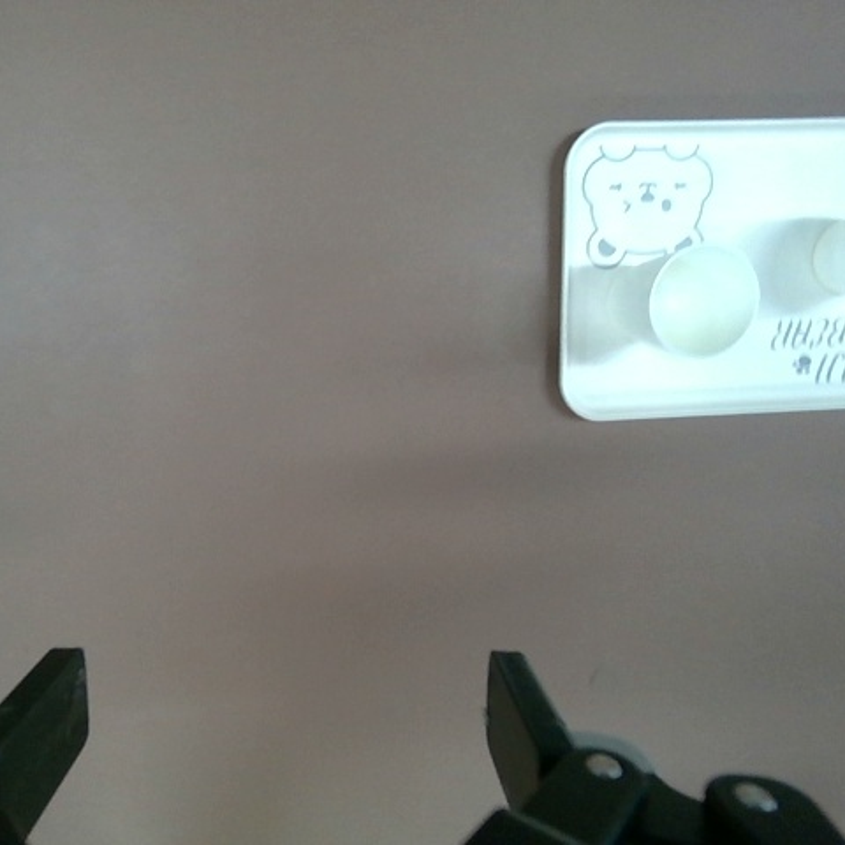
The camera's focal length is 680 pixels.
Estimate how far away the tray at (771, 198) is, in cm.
52.5
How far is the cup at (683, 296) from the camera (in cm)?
47.5
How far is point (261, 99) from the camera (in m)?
0.49
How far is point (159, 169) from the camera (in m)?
0.49
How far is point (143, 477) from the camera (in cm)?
52.8
